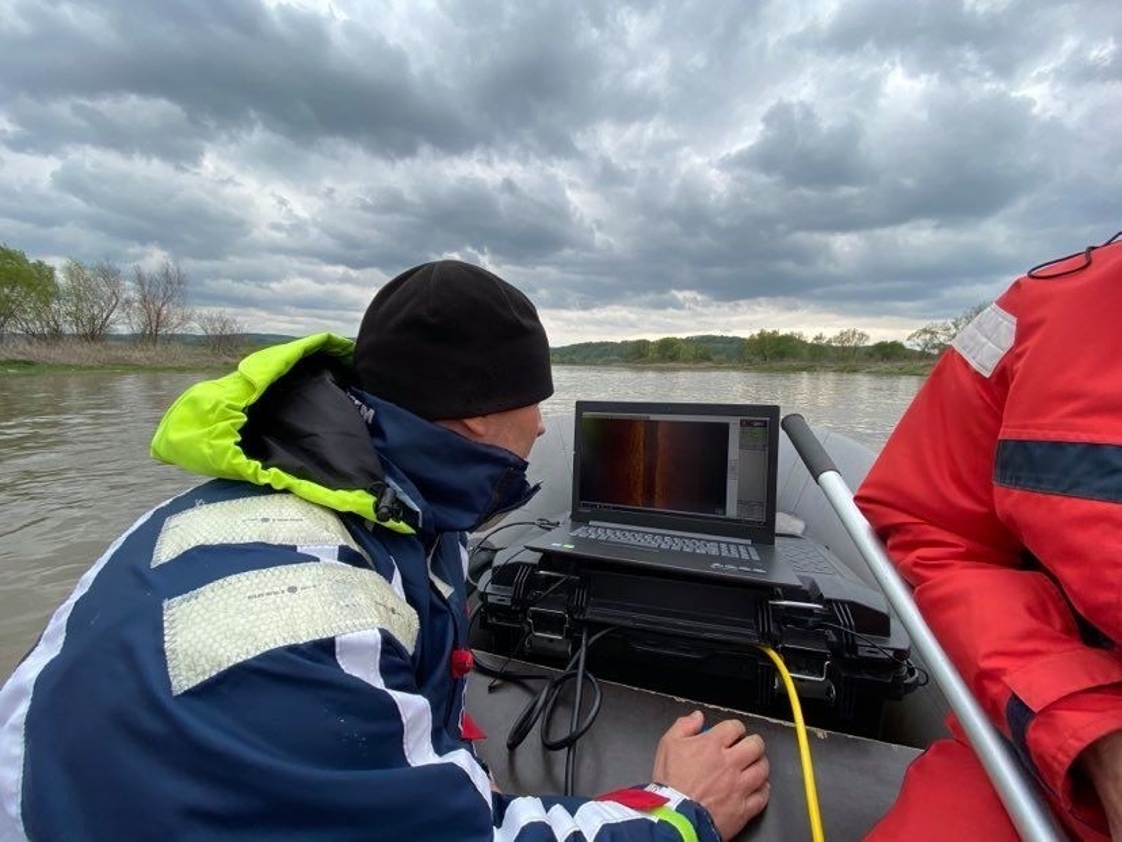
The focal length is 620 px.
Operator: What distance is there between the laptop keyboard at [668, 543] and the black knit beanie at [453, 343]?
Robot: Roughly 52.1 cm.
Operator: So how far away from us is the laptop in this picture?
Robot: 115.6 cm.
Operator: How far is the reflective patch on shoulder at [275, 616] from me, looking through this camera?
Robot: Around 49.4 cm.
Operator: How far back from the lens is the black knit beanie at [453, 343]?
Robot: It's roughly 73.5 cm from the lens.
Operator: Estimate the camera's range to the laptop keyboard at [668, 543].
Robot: 103.3 cm or so.
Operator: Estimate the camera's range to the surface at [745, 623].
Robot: The depth is 87.4 cm.
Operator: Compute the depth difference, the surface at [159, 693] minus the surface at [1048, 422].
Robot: I'd say -10.5 cm.
